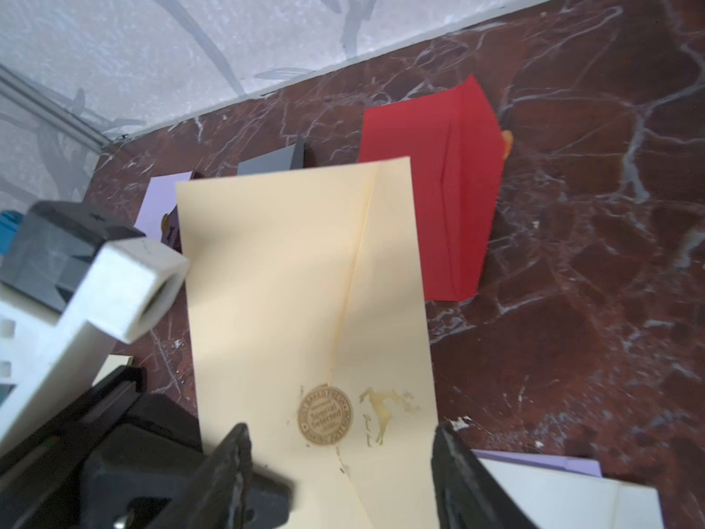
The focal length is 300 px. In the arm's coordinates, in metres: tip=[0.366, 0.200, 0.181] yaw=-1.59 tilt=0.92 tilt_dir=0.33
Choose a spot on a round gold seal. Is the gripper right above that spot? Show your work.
Round gold seal: pixel (324, 415)
Spot straight below the gripper: (387, 423)
Error right in the image ~ -0.026 m
Error up in the image ~ 0.003 m
Image right, in the arm's axes = (cos(yaw), sin(yaw)) = (cos(-1.59), sin(-1.59)) = (-0.019, -1.000)
Image up, in the arm's axes = (-sin(yaw), cos(yaw)) = (1.000, -0.019)
Move = error right * image right + error up * image up = -0.026 * (-0.019, -1.000) + 0.003 * (1.000, -0.019) = (0.003, 0.026) m
New position = tip + move = (0.366, 0.200) + (0.003, 0.026) = (0.369, 0.226) m
Length of the move = sqrt(0.003**2 + 0.026**2) = 0.026 m
Lined up (within 0.02 m)? 0.026 >= 0.02, so no
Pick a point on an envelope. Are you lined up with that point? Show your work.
Envelope: pixel (306, 305)
Spot straight below the gripper: (387, 423)
Error right in the image ~ -0.027 m
Error up in the image ~ 0.047 m
Image right, in the arm's axes = (cos(yaw), sin(yaw)) = (cos(-1.59), sin(-1.59)) = (-0.019, -1.000)
Image up, in the arm's axes = (-sin(yaw), cos(yaw)) = (1.000, -0.019)
Move = error right * image right + error up * image up = -0.027 * (-0.019, -1.000) + 0.047 * (1.000, -0.019) = (0.048, 0.026) m
New position = tip + move = (0.366, 0.200) + (0.048, 0.026) = (0.414, 0.226) m
Length of the move = sqrt(0.048**2 + 0.026**2) = 0.055 m
Lined up (within 0.02 m)? 0.055 >= 0.02, so no
